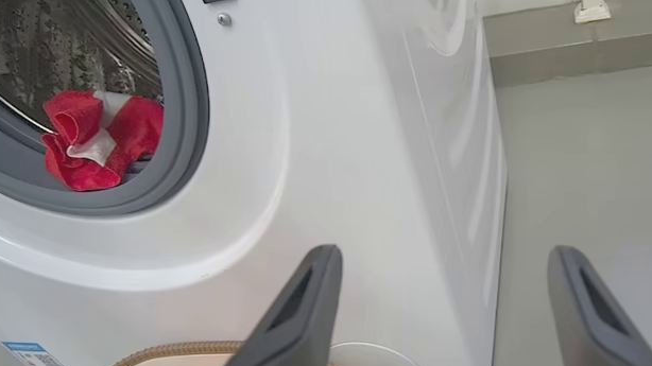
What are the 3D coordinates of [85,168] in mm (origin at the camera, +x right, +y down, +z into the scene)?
(-219, -12, 532)

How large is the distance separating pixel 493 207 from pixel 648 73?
22.90 inches

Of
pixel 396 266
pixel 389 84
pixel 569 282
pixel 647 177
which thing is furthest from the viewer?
pixel 647 177

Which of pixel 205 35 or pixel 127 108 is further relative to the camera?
pixel 127 108

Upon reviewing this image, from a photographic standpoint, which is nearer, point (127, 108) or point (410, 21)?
point (410, 21)

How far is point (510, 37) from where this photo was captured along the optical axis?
45.10 inches

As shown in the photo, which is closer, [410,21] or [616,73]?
[410,21]

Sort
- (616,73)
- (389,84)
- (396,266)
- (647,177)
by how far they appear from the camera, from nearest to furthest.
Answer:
(389,84)
(396,266)
(647,177)
(616,73)

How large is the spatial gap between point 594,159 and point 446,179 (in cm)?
50.6

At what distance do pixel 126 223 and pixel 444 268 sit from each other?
11.35 inches

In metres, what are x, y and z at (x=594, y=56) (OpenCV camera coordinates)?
(0.547, -0.264, 1.007)

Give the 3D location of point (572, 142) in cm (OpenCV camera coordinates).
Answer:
(42.8, -7.3, 85.6)

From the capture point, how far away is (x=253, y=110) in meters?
0.381

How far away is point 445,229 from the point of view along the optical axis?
0.407 metres

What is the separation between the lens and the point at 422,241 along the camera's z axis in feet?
1.250

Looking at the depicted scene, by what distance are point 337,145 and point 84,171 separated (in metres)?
0.287

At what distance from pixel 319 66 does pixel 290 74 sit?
0.020 metres

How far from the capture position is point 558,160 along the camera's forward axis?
83.0 centimetres

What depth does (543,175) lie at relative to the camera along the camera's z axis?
2.660 ft

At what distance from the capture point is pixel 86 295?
562 mm

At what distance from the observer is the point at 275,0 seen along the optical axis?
30.7 centimetres

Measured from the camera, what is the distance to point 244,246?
17.74 inches

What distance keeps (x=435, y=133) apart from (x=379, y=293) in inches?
5.54
